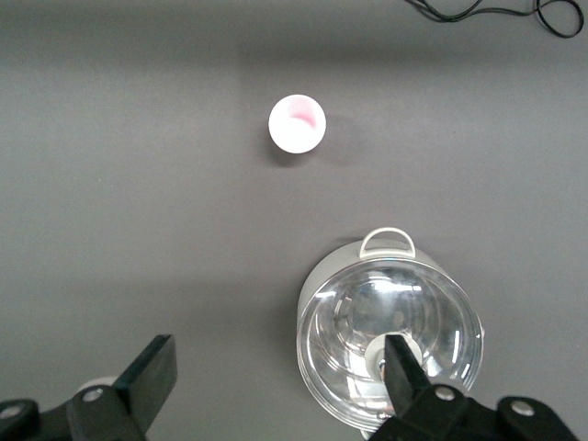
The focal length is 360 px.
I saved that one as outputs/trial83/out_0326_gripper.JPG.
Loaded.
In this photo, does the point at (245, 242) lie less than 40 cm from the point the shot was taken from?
No
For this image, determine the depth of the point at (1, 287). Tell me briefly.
Its depth is about 61.6 cm.
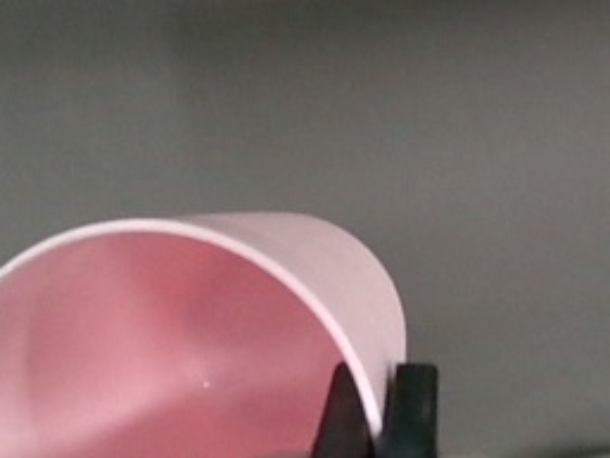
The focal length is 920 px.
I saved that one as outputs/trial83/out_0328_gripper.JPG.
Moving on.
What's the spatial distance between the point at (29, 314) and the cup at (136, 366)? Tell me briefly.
About 3.6 cm, straight-line.
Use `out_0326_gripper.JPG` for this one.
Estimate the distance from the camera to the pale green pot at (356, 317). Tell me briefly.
Around 56.2 cm.
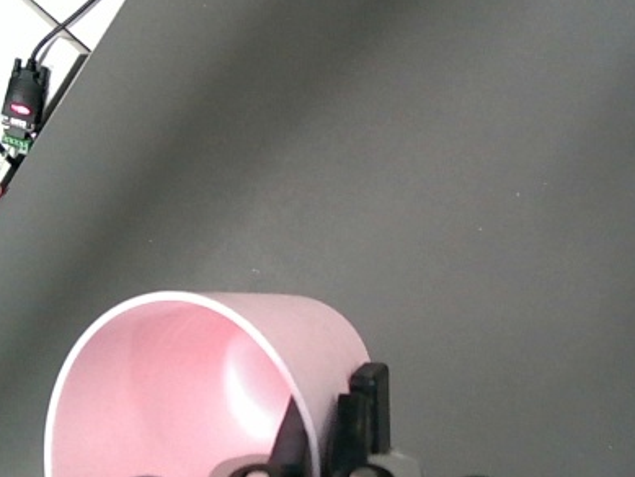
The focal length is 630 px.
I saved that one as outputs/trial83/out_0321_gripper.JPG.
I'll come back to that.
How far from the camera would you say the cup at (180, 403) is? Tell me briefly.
I'd say 21.7 cm.
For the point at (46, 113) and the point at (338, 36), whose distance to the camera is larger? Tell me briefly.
The point at (46, 113), by depth.
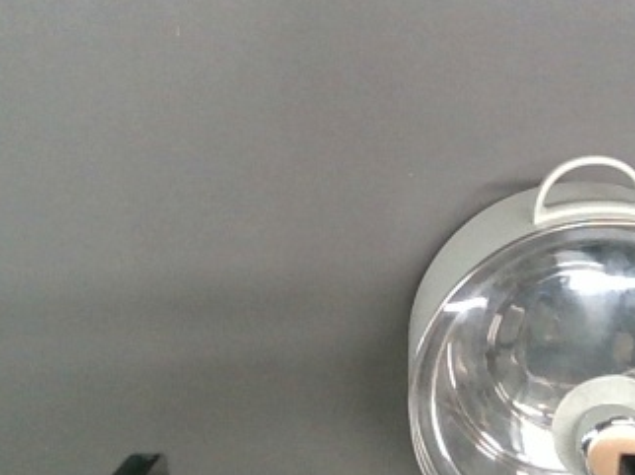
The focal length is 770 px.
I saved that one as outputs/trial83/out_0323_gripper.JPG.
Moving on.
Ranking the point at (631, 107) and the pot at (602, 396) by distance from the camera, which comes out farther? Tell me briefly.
The farther one is the point at (631, 107).
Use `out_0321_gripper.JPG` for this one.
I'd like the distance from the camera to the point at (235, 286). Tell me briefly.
About 60.3 cm from the camera.
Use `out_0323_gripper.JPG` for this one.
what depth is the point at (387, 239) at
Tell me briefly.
About 58.7 cm from the camera.
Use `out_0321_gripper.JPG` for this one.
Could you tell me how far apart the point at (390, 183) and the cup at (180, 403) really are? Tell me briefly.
It's about 35.6 cm.
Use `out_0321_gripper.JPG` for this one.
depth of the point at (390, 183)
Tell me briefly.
It's 54.0 cm away.
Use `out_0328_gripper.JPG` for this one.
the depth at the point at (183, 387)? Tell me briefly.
About 21.7 cm from the camera.
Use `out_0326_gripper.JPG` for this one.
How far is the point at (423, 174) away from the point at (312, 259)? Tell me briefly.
About 22.2 cm, straight-line.
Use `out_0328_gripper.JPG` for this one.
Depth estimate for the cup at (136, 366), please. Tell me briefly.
Roughly 20.6 cm from the viewpoint.
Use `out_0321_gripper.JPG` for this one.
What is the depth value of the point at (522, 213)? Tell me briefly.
Close to 51.6 cm.
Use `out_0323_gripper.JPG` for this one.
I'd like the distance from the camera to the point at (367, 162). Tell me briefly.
About 57.5 cm from the camera.
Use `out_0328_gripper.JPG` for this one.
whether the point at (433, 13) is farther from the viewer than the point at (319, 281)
Yes
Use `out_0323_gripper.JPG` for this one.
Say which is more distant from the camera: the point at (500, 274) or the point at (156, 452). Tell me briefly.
My answer is the point at (156, 452).
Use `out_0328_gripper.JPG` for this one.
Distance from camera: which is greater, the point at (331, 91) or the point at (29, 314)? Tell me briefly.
The point at (331, 91) is the more distant one.
